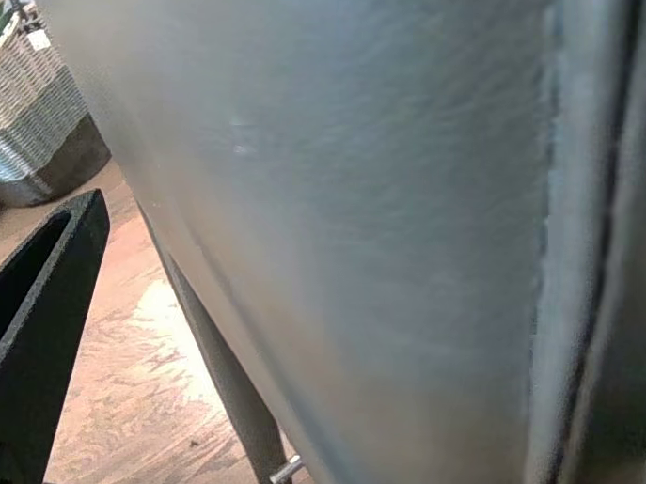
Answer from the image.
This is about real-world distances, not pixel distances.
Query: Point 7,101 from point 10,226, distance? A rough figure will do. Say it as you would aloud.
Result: Twenty-six centimetres.
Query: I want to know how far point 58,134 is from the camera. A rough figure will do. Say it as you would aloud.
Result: One hundred twenty-eight centimetres.
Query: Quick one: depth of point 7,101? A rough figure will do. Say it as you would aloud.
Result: One hundred thirteen centimetres.
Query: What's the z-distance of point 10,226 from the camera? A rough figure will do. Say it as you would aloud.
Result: One hundred twenty-two centimetres.
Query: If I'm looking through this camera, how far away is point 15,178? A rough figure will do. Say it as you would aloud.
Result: One hundred nineteen centimetres.
